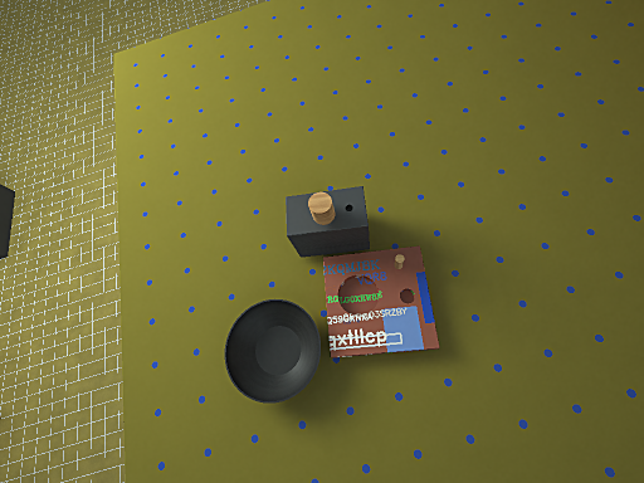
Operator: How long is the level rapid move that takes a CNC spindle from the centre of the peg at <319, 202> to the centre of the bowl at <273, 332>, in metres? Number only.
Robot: 0.141
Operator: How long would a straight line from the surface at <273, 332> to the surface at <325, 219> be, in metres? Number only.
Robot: 0.143
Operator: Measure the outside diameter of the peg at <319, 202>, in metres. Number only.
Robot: 0.023
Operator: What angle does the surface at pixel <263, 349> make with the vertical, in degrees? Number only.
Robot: 90
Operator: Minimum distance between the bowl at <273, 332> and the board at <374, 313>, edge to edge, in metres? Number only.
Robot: 0.012
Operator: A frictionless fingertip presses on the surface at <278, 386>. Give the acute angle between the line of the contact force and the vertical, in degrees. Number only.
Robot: 40
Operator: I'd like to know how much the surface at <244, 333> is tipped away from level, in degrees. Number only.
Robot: 42
